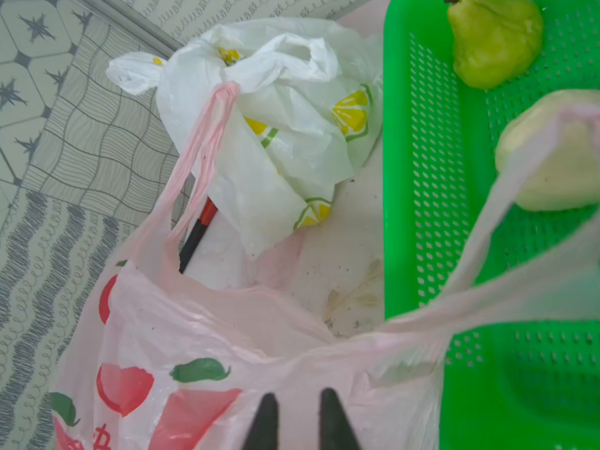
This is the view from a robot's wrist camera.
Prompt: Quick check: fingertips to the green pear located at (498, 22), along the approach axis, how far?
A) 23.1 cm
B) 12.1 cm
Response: A

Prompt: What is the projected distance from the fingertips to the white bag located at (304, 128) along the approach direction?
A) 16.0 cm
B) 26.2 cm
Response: B

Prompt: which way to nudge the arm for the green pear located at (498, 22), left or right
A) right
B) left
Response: A

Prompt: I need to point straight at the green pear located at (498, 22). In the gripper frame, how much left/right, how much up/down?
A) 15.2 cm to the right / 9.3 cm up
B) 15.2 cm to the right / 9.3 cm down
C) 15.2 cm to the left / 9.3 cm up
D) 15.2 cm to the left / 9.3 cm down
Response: A

